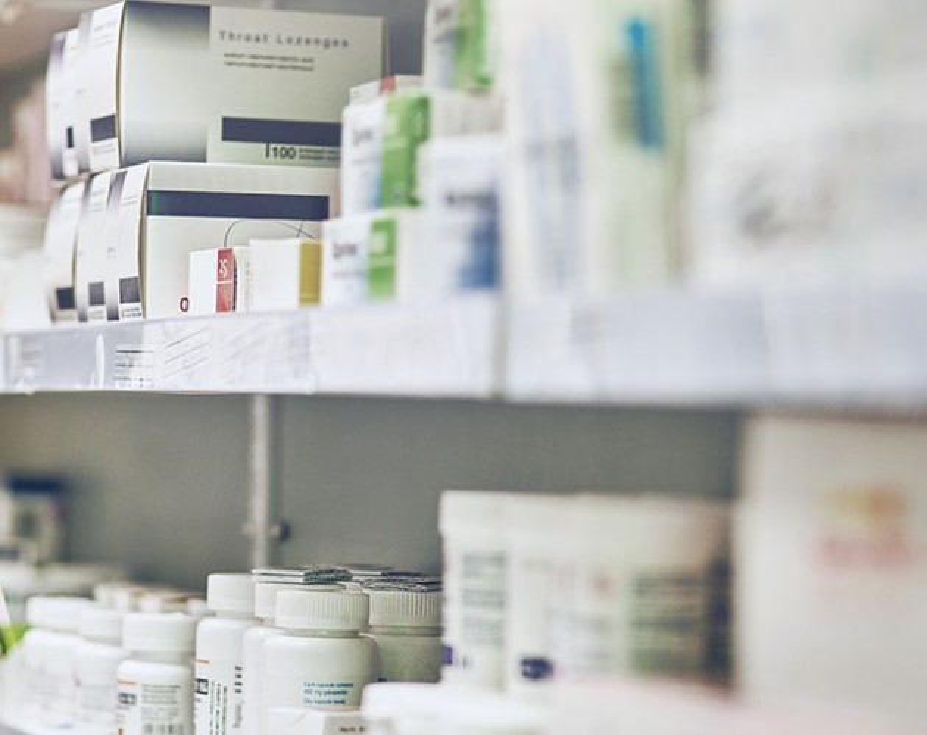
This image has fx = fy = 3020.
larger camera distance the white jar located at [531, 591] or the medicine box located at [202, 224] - the medicine box
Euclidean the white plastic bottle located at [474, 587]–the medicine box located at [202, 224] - 37.7 cm
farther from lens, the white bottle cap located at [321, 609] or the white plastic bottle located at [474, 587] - the white bottle cap
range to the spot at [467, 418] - 155.0 cm
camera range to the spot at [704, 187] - 100.6 cm
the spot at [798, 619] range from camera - 101.3 cm
